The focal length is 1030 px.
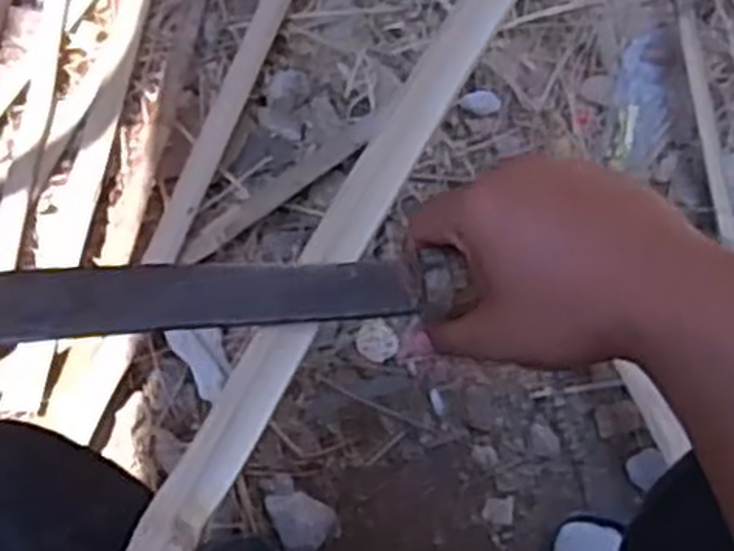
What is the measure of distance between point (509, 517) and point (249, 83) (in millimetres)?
466

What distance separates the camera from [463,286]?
1.474 feet

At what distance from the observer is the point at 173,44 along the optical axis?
1.014 metres

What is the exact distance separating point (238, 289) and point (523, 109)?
23.81 inches

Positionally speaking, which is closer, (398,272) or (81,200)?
(398,272)

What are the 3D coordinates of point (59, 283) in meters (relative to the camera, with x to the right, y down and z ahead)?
(-0.134, 0.003, 0.442)

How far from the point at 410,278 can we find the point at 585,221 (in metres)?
0.086

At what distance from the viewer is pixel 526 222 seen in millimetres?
420

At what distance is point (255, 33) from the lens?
1.014 m

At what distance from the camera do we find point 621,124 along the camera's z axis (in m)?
0.979

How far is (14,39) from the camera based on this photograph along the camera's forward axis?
101.6 cm

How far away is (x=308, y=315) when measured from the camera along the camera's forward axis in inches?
17.72

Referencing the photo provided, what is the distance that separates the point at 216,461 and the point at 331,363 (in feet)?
1.551

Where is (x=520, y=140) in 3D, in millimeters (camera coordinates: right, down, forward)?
(142, -126, 981)

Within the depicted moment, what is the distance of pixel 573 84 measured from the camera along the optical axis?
3.284ft

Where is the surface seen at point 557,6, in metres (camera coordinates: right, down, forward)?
(0.186, -0.263, 1.032)

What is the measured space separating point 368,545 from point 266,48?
1.575ft

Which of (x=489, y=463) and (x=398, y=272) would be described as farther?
(x=489, y=463)

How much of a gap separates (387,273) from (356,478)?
434 millimetres

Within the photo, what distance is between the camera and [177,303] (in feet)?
1.459
